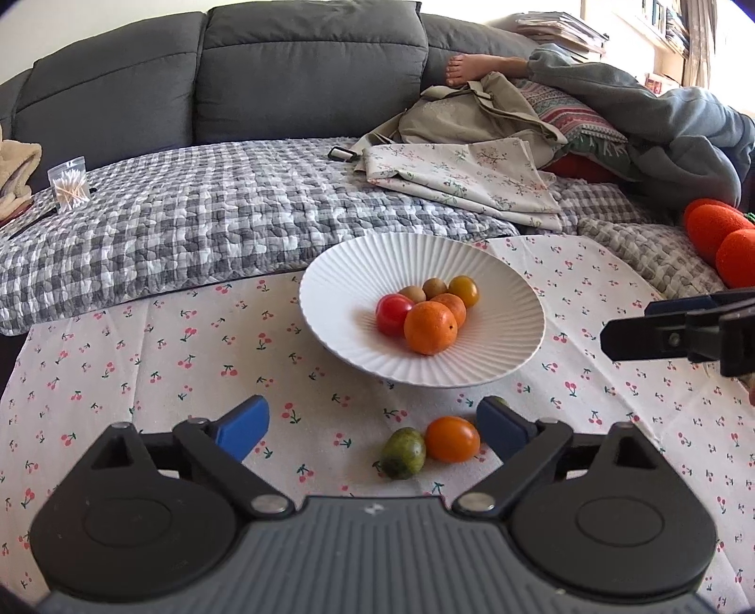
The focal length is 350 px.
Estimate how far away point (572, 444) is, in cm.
8.1
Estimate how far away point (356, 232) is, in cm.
39.4
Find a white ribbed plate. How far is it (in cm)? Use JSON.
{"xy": [342, 288], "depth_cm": 32.2}
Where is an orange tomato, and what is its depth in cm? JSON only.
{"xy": [452, 440], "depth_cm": 20.7}
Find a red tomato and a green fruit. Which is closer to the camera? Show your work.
Red tomato: pixel (391, 310), depth: about 28.8 cm
Green fruit: pixel (402, 457), depth: about 19.8 cm
Depths: 19.8 < 28.8
Closer: green fruit
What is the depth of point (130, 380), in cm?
24.8
